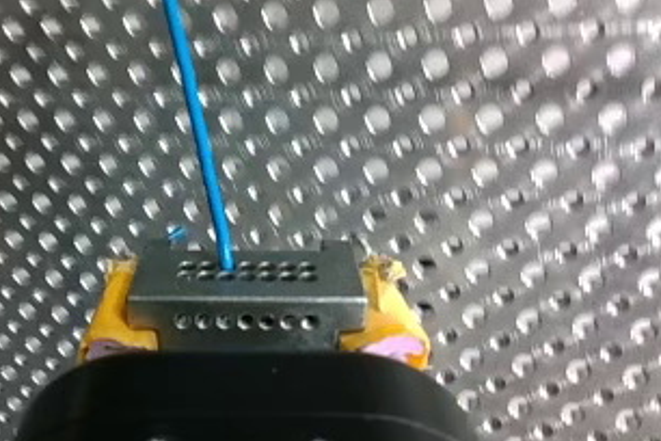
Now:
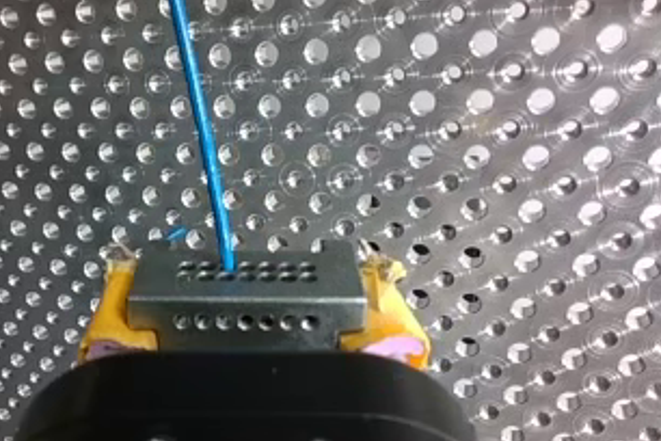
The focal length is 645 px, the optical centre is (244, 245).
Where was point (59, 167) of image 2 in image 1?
[58, 177]
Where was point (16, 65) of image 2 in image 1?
[19, 78]
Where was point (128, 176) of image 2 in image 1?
[128, 185]
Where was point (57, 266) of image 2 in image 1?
[52, 278]
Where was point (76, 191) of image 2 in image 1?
[75, 201]
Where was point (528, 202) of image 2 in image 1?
[532, 214]
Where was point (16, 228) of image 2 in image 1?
[11, 237]
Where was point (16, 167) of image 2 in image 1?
[13, 177]
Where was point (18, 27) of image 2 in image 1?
[21, 37]
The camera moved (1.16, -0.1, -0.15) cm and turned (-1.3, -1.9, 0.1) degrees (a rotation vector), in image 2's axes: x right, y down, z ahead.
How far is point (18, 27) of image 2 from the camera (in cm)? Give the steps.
In image 1: (21, 37)
Lens distortion: small
Corrected for the turn = (21, 37) rotated by (1.3, 1.9, -0.1) degrees = (43, 23)
Shift in x = 43 - 18 = 25 px
Pixels from centre = 43 - 244 = -201 px
Depth = (focal length * move right - pixels from centre * move ahead) / shift = (645 * 1.16 - (-201) * (-0.15)) / 25 = (748.2 - 30.15) / 25 = 718.05 / 25 = 28.7 cm
